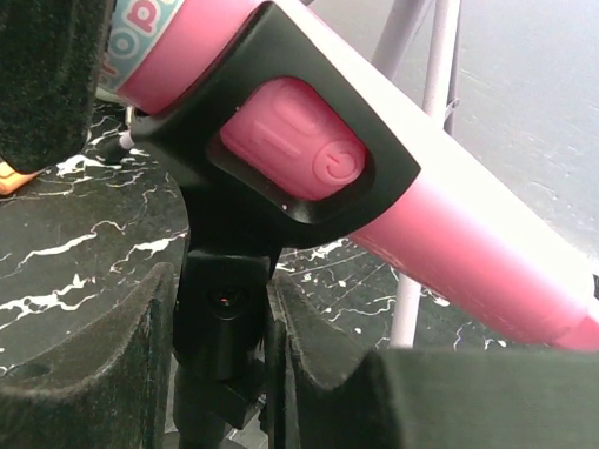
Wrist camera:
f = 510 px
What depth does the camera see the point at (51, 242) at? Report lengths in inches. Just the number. 14.3
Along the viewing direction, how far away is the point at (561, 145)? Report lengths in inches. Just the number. 22.1
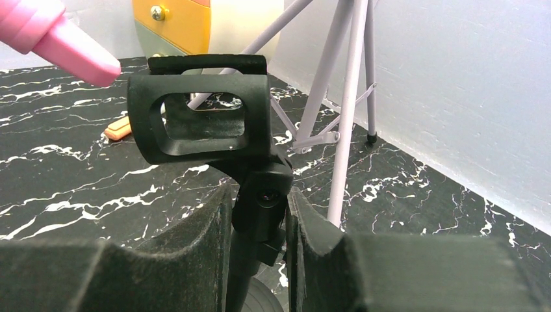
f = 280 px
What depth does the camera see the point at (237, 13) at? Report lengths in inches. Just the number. 16.7
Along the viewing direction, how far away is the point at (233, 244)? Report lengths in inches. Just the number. 4.8
